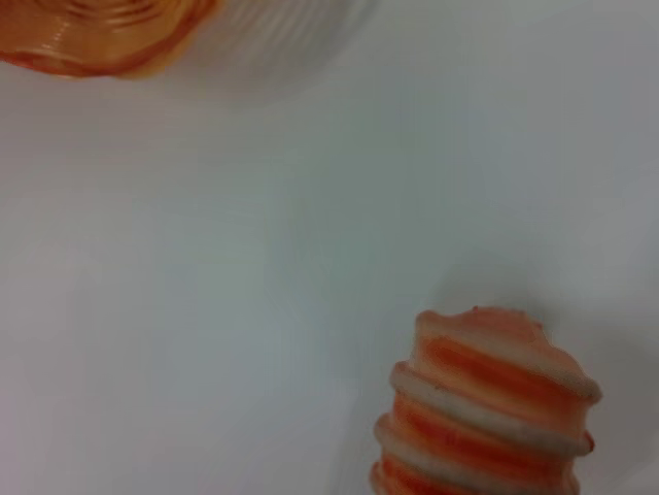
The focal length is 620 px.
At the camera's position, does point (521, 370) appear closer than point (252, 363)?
Yes

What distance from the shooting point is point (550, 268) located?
206 mm

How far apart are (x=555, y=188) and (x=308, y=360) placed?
103mm

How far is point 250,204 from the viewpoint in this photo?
228 mm

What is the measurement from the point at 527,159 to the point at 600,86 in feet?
0.103

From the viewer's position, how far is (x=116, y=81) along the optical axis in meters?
0.238

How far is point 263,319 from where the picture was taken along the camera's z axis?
228 mm

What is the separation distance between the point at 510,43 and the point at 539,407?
116 millimetres

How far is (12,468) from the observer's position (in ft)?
0.825

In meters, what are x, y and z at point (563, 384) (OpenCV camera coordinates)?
(0.062, 0.037, 0.173)

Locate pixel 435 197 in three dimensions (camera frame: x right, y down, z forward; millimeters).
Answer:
(34, -18, 213)

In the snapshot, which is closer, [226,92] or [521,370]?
[521,370]

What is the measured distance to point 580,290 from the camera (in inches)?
8.04

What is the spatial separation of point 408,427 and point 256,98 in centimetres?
12.6

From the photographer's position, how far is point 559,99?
204mm

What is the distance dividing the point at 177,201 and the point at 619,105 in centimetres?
15.6

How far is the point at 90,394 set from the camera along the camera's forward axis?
244 millimetres

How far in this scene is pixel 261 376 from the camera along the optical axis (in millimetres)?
228

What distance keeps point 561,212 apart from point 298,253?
0.297 ft

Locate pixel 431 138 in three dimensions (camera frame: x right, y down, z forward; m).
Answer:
(0.033, -0.038, 0.213)
